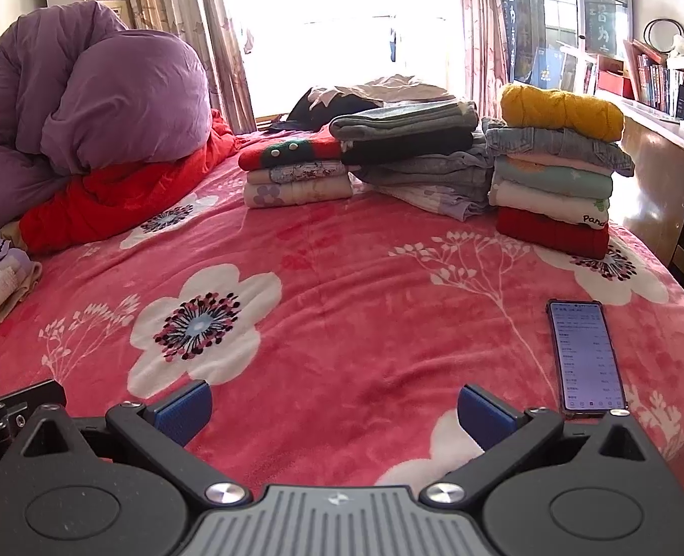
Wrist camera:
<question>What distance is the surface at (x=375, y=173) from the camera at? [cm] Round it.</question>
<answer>65 centimeters.</answer>
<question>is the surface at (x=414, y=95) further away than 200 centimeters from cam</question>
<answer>No.</answer>
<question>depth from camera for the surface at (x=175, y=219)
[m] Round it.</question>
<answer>0.74 meters.</answer>
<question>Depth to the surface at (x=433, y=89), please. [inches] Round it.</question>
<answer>45 inches.</answer>
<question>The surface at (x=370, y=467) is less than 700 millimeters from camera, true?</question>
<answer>Yes.</answer>
